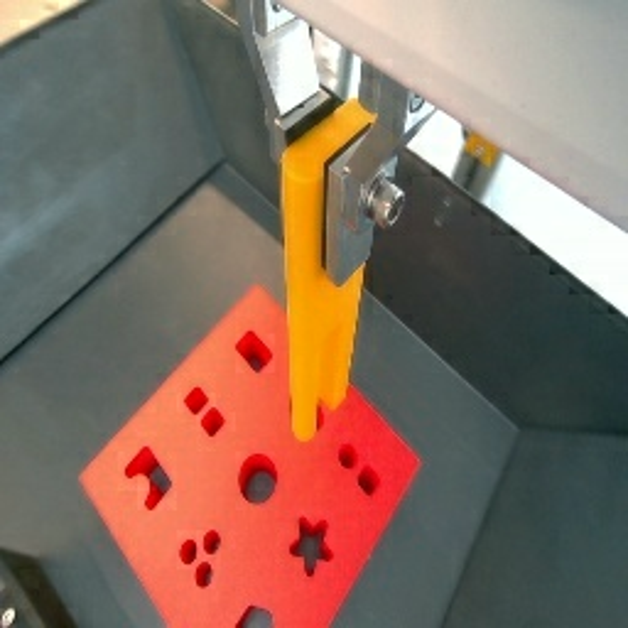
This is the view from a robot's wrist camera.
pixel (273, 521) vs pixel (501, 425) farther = Pixel (501, 425)
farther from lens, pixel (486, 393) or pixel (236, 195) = Pixel (236, 195)
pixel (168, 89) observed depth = 49.1 centimetres
